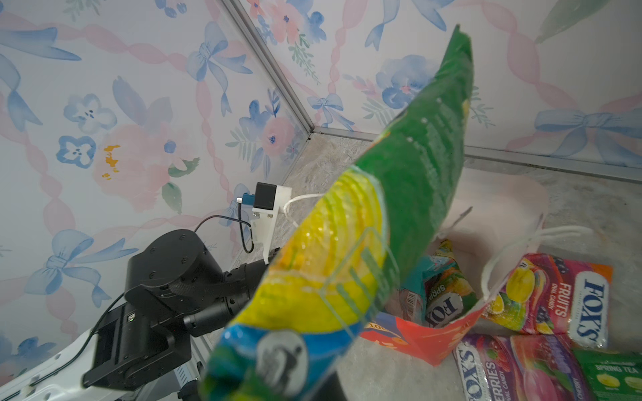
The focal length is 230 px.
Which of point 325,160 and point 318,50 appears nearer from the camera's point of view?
point 318,50

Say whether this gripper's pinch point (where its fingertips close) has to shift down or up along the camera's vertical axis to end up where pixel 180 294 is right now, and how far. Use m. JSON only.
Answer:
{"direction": "down", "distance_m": 0.026}

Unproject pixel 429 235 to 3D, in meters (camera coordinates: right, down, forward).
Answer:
(0.045, 0.011, 0.080)

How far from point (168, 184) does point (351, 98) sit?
0.542 metres

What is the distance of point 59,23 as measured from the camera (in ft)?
1.290

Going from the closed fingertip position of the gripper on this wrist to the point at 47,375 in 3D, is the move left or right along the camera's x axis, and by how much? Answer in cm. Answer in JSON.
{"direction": "left", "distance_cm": 25.4}

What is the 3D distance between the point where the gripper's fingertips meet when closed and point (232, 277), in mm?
188

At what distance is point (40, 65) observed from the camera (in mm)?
388

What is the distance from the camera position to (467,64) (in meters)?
0.091

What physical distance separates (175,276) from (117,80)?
1.605 feet

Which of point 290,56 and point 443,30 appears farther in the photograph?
point 290,56

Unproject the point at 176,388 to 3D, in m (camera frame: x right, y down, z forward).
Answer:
(-0.039, 0.054, 0.069)

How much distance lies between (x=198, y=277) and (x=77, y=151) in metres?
0.456

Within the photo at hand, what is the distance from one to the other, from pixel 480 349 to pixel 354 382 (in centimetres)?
22.3

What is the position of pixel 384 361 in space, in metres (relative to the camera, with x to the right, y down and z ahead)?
(0.151, 0.283, 0.421)

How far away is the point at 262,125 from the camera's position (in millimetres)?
752

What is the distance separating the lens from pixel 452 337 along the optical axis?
0.725ft

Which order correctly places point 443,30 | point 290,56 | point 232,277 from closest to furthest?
1. point 232,277
2. point 443,30
3. point 290,56

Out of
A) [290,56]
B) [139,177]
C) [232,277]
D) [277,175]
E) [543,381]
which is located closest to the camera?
[232,277]

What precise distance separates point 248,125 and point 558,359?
788mm

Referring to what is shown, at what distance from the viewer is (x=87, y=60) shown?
0.428 m

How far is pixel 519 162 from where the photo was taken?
0.465 metres

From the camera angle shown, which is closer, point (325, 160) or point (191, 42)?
point (191, 42)

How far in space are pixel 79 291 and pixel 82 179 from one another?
0.829 feet

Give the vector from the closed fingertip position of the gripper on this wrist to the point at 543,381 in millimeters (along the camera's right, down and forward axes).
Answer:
(322, 175, 206)

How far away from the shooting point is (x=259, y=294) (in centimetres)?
6.2

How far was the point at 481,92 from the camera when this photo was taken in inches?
16.93
